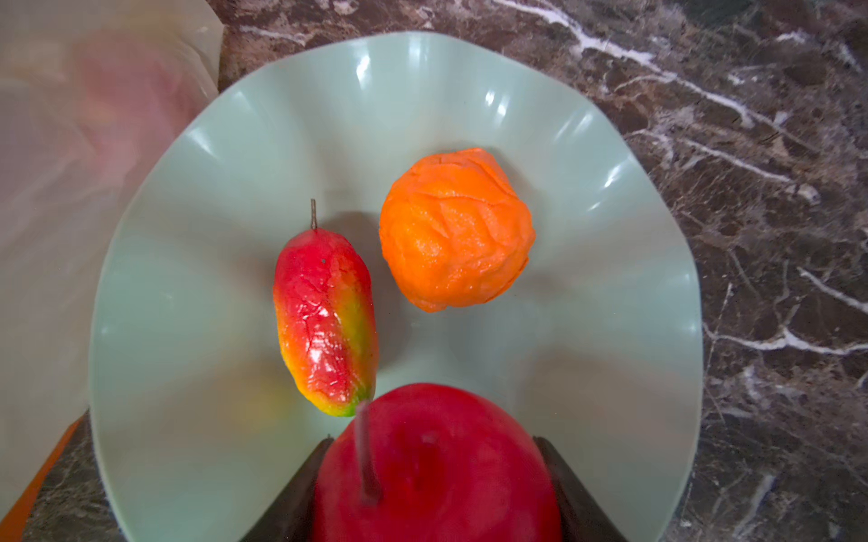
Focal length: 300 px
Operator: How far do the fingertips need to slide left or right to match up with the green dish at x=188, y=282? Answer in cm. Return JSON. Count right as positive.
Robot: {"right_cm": -9.6}
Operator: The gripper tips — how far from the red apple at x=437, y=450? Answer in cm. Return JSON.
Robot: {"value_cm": 3.0}
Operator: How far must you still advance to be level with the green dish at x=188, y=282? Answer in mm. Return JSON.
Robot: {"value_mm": 43}
